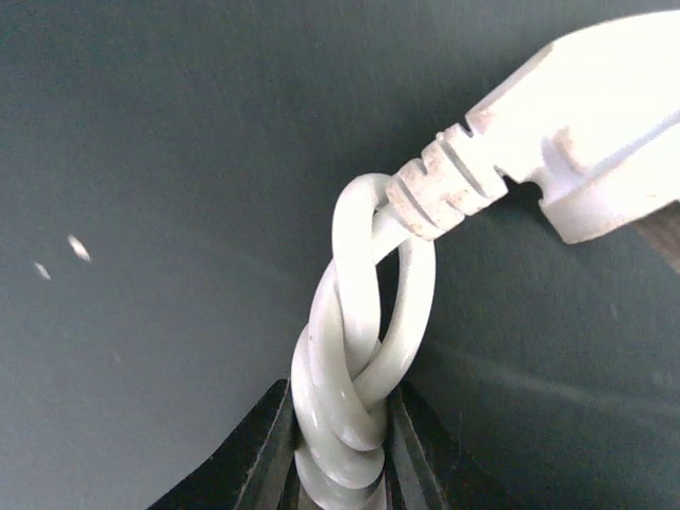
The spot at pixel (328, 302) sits 0.074 m from the camera.
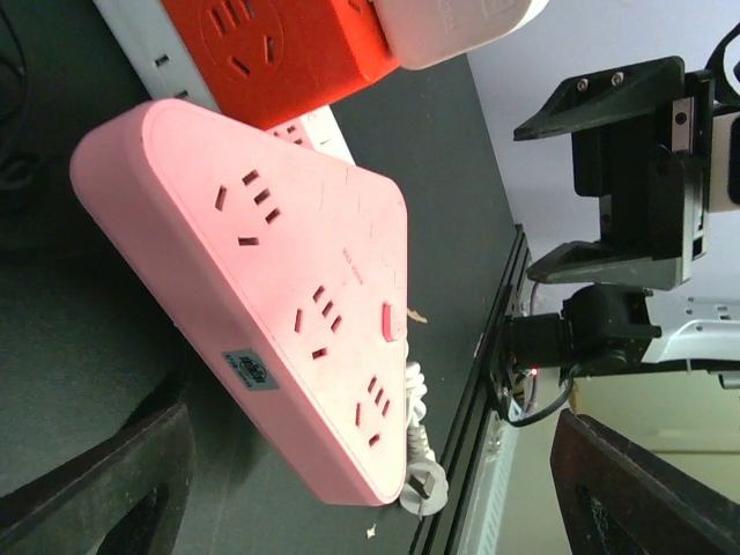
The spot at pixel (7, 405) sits 0.119 m from the camera.
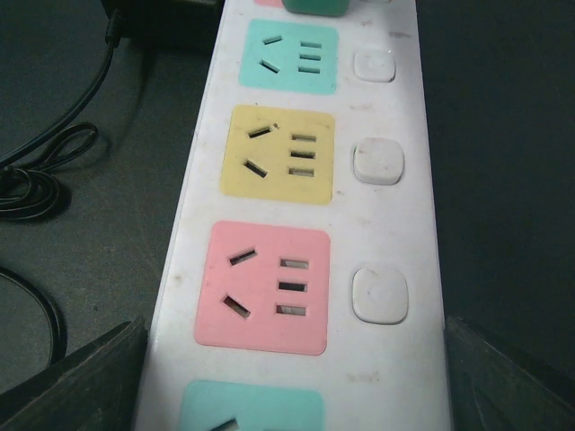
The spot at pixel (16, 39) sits 0.162 m from the camera.
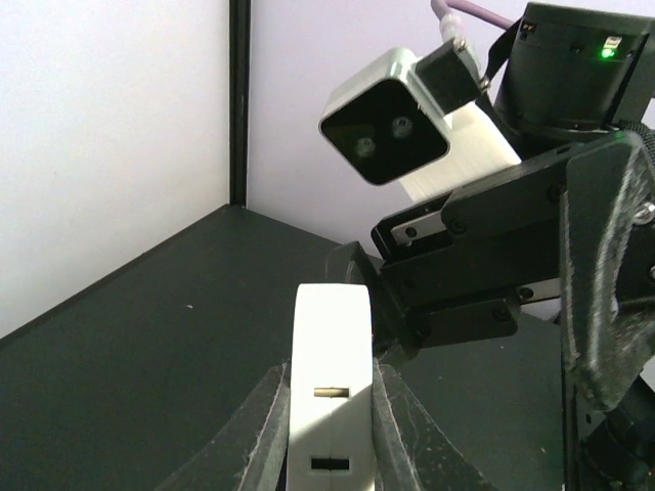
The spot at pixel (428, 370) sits 0.588 m from the camera.
